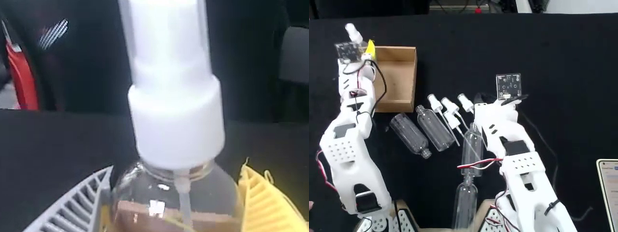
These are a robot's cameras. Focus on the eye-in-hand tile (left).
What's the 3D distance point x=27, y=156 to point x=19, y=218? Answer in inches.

about 3 inches

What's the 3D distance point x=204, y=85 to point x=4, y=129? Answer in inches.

about 12 inches

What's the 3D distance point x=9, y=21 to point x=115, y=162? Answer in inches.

about 13 inches

